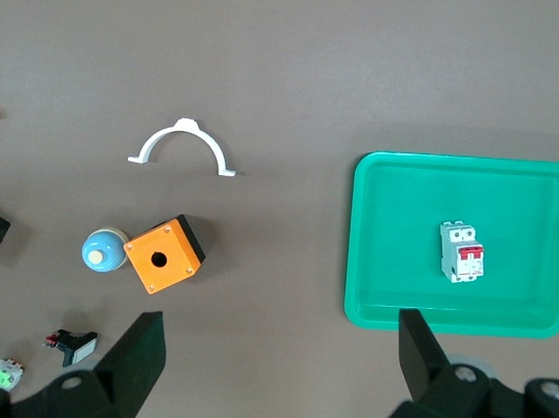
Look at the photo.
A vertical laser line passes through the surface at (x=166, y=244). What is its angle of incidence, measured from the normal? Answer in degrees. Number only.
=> 3
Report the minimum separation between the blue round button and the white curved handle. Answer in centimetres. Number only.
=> 10.3
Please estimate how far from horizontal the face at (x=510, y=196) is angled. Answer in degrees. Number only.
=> 1
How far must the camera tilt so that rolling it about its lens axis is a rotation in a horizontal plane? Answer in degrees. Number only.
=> 14
